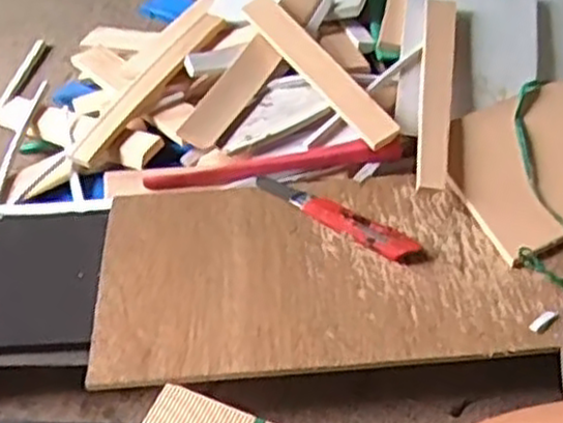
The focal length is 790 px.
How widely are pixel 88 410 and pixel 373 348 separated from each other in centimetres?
29.1

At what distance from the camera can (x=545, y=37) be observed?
95.8 cm

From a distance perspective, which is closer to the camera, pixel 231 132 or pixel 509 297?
pixel 509 297

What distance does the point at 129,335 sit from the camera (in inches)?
30.21

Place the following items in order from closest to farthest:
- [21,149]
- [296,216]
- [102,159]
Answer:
[296,216] < [102,159] < [21,149]

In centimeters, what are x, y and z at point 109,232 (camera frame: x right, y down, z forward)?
(-18.1, 2.3, 85.7)

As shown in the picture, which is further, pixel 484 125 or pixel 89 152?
pixel 89 152

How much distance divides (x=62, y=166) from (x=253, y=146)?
0.774 ft

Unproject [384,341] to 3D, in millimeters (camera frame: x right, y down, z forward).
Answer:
(96, 120, 728)

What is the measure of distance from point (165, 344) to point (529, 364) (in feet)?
1.113

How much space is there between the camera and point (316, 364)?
2.367 ft

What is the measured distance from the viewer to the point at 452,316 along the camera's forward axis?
0.732 meters

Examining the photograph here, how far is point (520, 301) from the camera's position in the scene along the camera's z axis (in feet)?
2.409

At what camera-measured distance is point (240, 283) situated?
0.789 m

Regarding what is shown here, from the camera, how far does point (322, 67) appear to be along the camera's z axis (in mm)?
918

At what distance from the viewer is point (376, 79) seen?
35.95 inches

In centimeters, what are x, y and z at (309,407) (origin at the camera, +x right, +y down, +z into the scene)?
(2.8, 18.9, 76.0)

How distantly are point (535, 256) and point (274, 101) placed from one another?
358mm

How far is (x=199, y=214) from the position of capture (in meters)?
0.853

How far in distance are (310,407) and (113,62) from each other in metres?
0.553

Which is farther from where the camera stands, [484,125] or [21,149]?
[21,149]

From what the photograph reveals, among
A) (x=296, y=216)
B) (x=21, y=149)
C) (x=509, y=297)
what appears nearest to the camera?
(x=509, y=297)

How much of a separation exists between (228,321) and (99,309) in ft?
0.428
